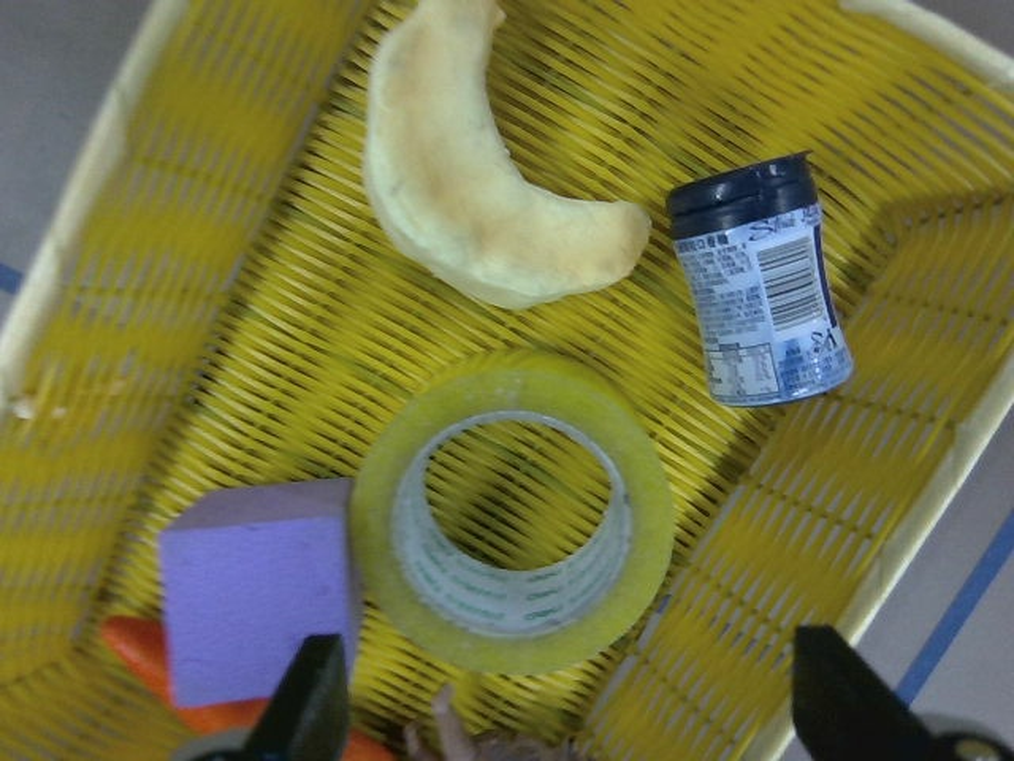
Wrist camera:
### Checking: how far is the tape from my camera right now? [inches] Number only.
10

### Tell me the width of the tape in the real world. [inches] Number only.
4

